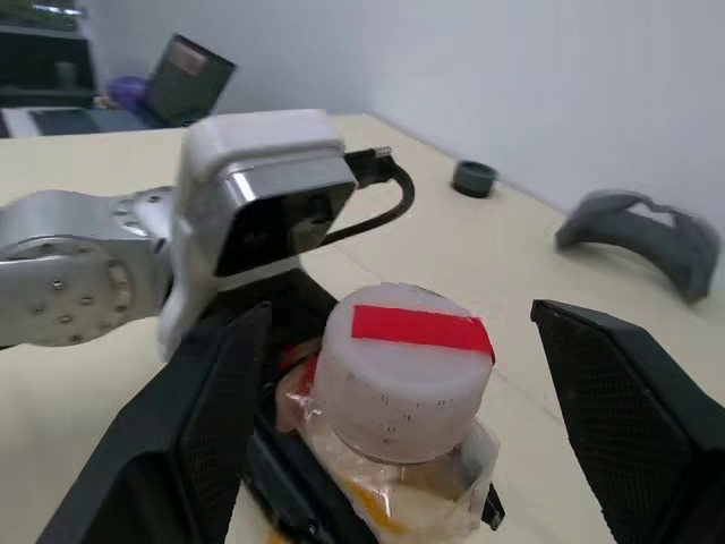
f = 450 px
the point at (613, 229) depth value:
533 millimetres
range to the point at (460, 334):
107 millimetres
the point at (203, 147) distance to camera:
119 millimetres
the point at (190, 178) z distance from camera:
127 millimetres
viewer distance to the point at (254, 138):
122 millimetres
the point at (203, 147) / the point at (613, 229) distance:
542 millimetres
